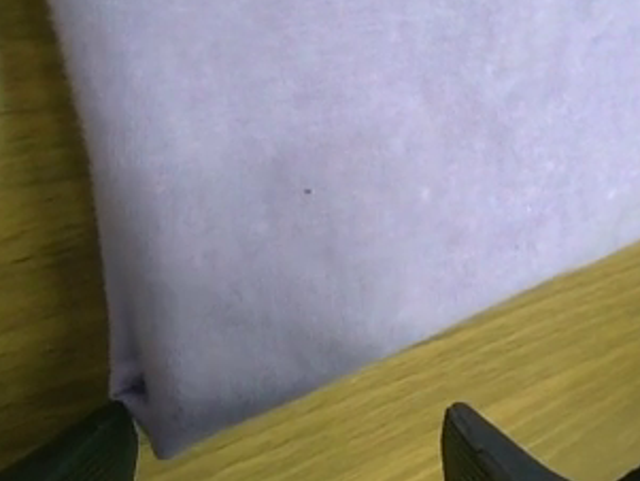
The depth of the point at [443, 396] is 212mm.
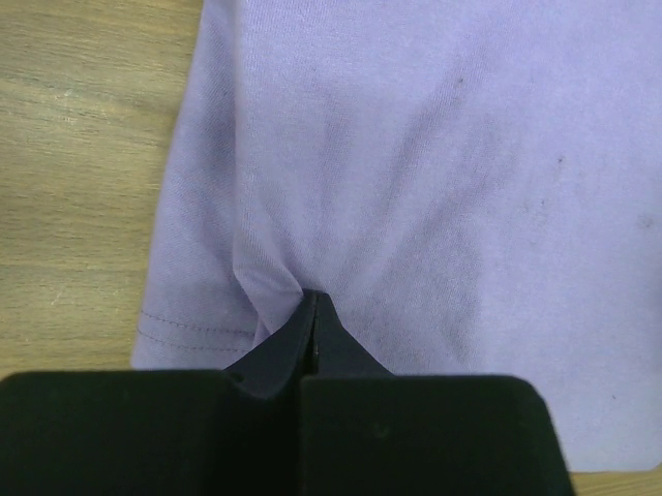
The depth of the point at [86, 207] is 134mm.
